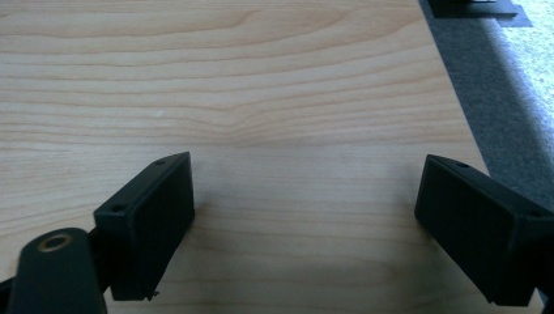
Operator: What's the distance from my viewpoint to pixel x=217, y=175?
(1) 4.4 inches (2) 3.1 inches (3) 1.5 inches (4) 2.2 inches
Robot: 1
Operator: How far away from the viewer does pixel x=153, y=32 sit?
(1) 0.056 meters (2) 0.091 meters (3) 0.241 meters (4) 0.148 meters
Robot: 4
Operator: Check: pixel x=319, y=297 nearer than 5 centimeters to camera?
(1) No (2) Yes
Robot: 1
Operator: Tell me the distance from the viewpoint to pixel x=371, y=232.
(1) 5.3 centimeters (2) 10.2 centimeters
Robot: 2
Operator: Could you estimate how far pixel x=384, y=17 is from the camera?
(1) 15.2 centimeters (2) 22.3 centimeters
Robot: 1
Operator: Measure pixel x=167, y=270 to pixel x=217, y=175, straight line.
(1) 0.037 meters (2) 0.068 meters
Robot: 1
